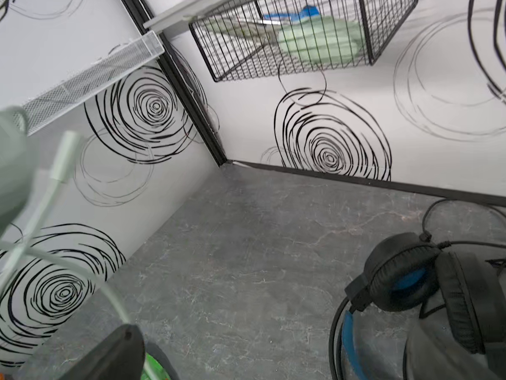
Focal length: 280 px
**Question:** For the black headset, what's the left/right correction for the gripper (centimetres)? Reply in plain English.
**Answer:** About 16.0cm right.

**Question:** Would the black headset remain out ahead of the end effector after it moves 10cm forward?
**Answer:** yep

